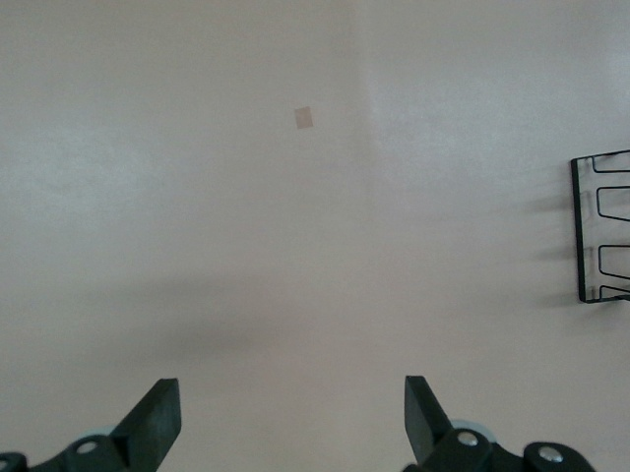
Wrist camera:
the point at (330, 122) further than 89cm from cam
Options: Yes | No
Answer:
No
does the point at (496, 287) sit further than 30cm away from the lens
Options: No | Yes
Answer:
Yes
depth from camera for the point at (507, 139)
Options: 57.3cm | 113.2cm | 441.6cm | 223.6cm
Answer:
57.3cm
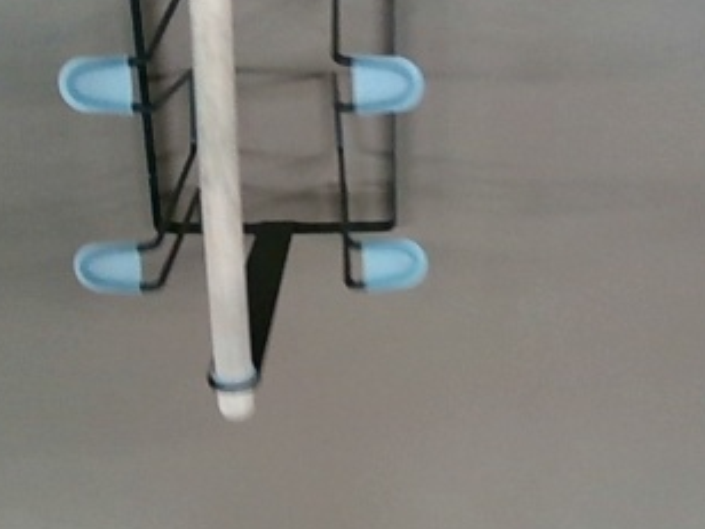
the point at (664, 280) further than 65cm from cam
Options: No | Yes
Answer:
No
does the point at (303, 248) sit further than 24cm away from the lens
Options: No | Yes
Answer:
Yes
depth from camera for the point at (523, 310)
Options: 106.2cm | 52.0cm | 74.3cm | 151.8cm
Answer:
52.0cm
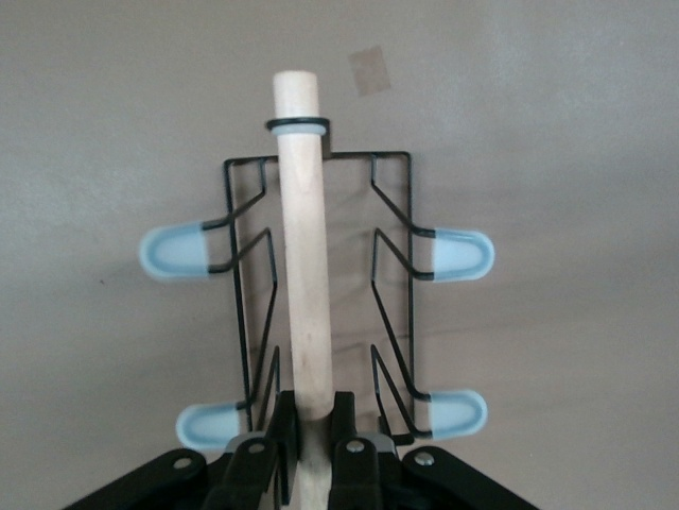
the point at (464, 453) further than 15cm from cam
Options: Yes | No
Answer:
Yes
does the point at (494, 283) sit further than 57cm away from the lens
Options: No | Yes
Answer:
No
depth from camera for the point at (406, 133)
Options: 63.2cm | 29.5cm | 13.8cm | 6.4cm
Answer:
29.5cm
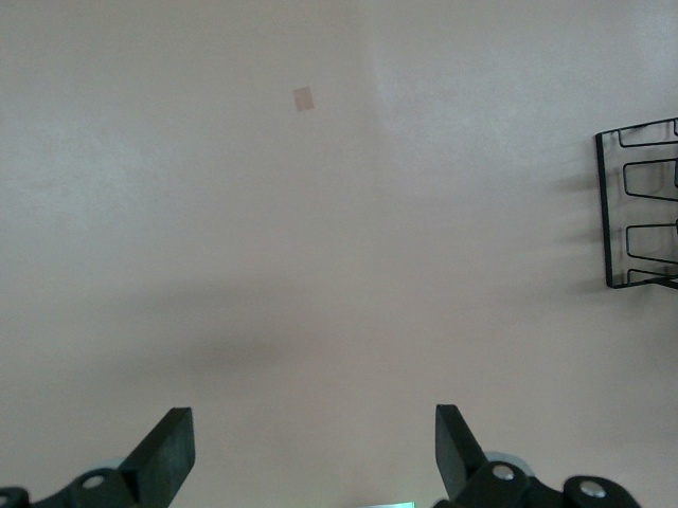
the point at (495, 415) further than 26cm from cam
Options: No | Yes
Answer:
Yes
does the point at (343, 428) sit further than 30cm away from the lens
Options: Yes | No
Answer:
Yes
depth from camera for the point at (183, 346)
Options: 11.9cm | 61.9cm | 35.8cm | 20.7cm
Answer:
61.9cm
